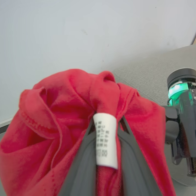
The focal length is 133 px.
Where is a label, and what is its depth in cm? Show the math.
Position in the image: (105, 141)
Edges: (104, 113), (106, 166)
Apparent size = sqrt((106 - 104)^2 + (166 - 113)^2) = 53 px
Physical size ≈ 3.0 cm
Depth = focal length * physical size / apparent size = 133 * 3.0 / 53 = 7.5 cm
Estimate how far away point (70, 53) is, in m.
0.679
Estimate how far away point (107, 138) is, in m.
0.074
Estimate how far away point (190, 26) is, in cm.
127.2
